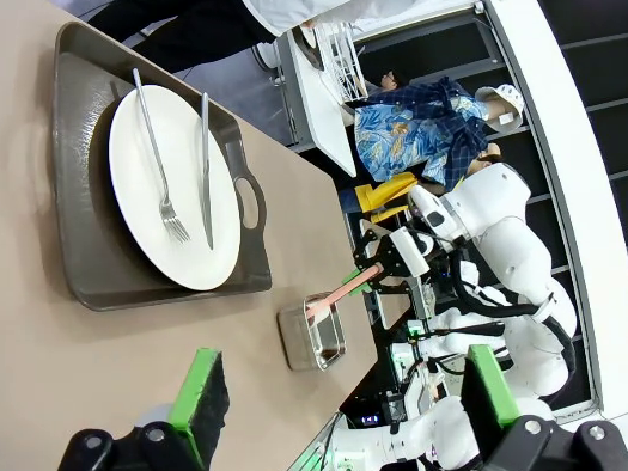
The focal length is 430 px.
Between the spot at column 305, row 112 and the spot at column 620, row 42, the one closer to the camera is the spot at column 305, row 112.
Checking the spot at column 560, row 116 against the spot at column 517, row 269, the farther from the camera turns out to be the spot at column 560, row 116.
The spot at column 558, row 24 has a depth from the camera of 377 centimetres.
